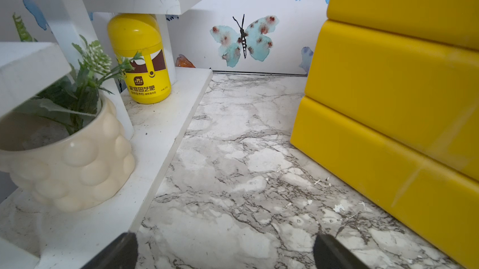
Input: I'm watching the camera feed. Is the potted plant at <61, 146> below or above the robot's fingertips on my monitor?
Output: Above
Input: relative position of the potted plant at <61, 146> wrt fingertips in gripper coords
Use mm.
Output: Left by 131 mm / up by 12 mm / forward by 70 mm
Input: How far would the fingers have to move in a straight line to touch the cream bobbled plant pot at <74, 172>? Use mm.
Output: 152 mm
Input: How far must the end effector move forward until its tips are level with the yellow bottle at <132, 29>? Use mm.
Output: 228 mm
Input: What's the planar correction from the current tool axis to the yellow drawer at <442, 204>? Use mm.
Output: Right by 177 mm / down by 28 mm
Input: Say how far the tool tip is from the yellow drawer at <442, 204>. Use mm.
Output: 186 mm
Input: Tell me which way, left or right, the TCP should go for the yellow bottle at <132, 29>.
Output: Left
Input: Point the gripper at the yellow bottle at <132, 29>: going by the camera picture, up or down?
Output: Up
